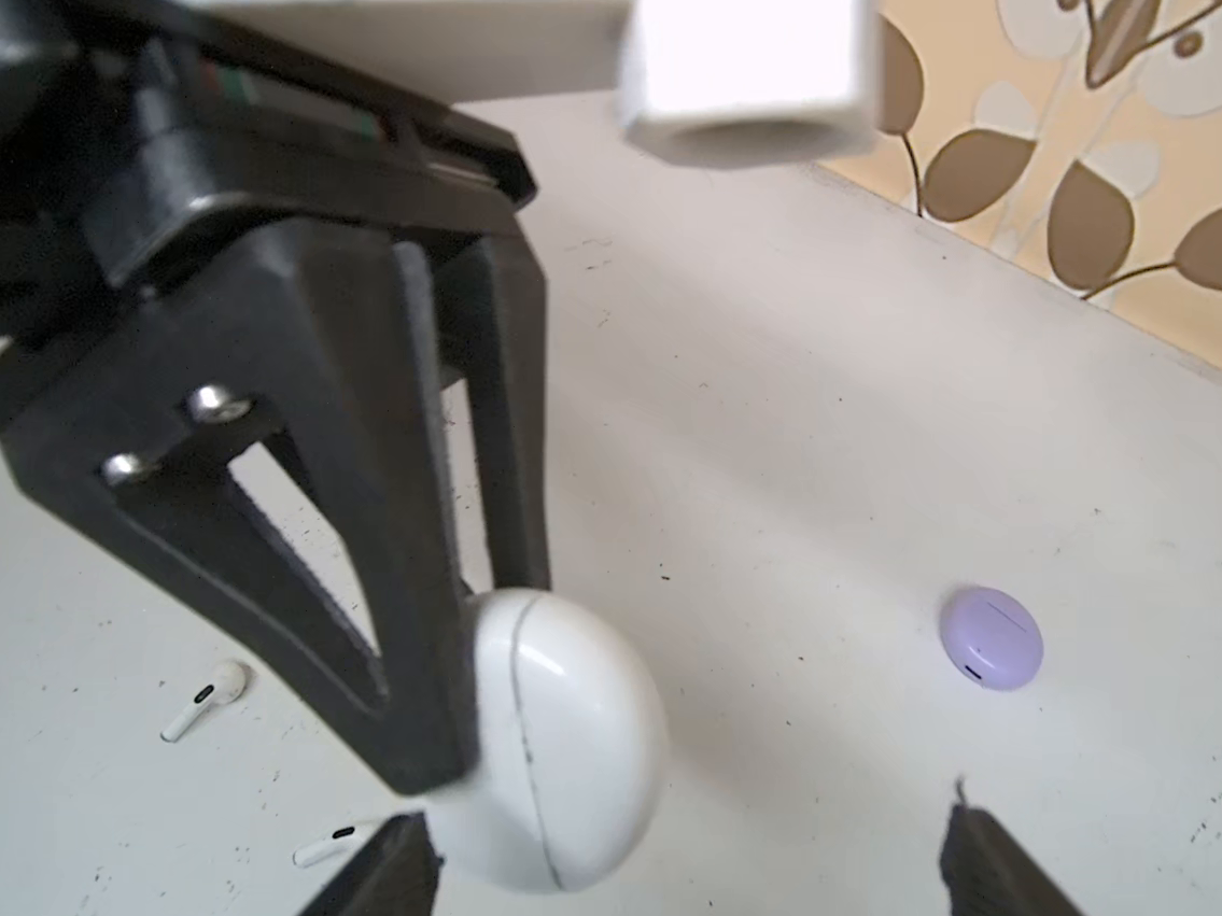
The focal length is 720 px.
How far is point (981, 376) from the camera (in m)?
0.523
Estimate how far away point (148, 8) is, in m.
0.087
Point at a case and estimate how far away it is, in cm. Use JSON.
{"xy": [569, 765], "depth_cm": 11.5}
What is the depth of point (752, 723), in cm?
33.2
